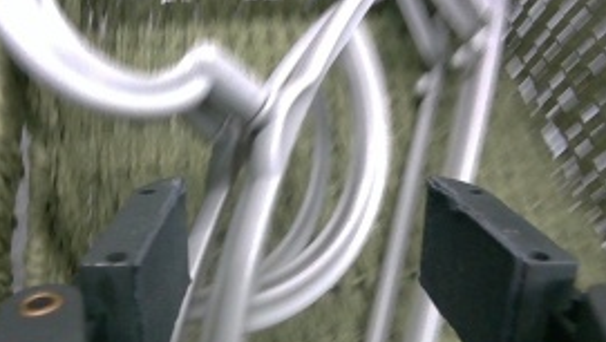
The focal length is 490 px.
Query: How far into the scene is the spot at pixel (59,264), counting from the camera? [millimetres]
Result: 149 millimetres.
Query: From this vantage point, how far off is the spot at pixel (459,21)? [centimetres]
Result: 26.8 centimetres.
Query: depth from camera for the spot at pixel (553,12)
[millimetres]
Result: 270 millimetres.
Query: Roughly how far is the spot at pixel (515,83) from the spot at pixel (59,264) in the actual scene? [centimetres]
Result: 26.9 centimetres.
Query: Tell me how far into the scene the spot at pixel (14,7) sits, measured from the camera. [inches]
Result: 4.1 inches.
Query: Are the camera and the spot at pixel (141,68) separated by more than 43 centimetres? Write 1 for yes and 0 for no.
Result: 0
